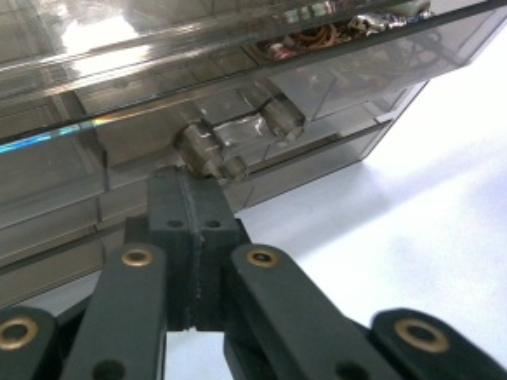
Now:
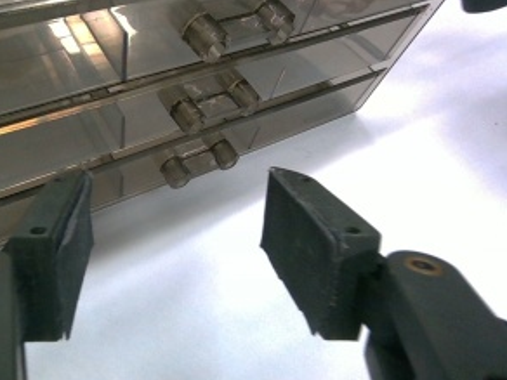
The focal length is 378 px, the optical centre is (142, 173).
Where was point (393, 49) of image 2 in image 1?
[398, 101]
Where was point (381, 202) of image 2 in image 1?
[391, 263]
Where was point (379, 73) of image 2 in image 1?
[384, 125]
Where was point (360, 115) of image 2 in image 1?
[367, 164]
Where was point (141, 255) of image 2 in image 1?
hidden
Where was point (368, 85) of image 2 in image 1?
[374, 137]
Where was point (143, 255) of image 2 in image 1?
hidden
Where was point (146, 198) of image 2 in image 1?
hidden
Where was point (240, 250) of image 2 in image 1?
hidden
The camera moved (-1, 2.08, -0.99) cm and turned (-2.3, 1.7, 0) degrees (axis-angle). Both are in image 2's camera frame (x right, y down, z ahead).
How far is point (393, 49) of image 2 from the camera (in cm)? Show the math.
Match in image 1: (398, 101)
Lens distortion: small
Corrected for the turn = (398, 101) rotated by (2.3, -1.7, 0) degrees = (384, 87)
Parallax in y = 87 - 49 = 38 px
Pixels from centre = 87 - 173 = -86 px
Depth = (focal length * move down - pixels from centre * move ahead) / parallax = (378 * 2.08 - (-86) * (-0.99)) / 38 = (786.24 - 85.14) / 38 = 701.1 / 38 = 18.4 cm
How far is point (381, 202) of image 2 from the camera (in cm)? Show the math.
Match in image 1: (391, 263)
Lens distortion: small
Corrected for the turn = (391, 263) rotated by (2.3, -1.7, 0) degrees = (373, 246)
Parallax in y = 246 - 202 = 44 px
Pixels from centre = 246 - 173 = 73 px
Depth = (focal length * move down - pixels from centre * move ahead) / parallax = (378 * 2.08 - 73 * (-0.99)) / 44 = (786.24 - (-72.27)) / 44 = 858.51 / 44 = 19.5 cm
